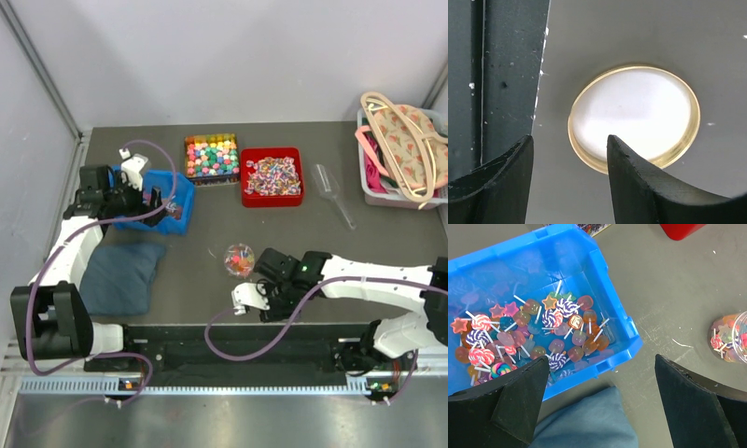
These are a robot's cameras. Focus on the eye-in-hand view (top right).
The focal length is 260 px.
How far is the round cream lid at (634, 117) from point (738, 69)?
About 7.1cm

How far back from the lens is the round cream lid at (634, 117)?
About 17.6cm

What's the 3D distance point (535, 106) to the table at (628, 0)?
About 8.8cm

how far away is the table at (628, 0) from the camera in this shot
About 14.0cm

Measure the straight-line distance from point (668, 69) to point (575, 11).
About 6.7cm

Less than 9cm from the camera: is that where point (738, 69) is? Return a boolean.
False

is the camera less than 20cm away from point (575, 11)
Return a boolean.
True

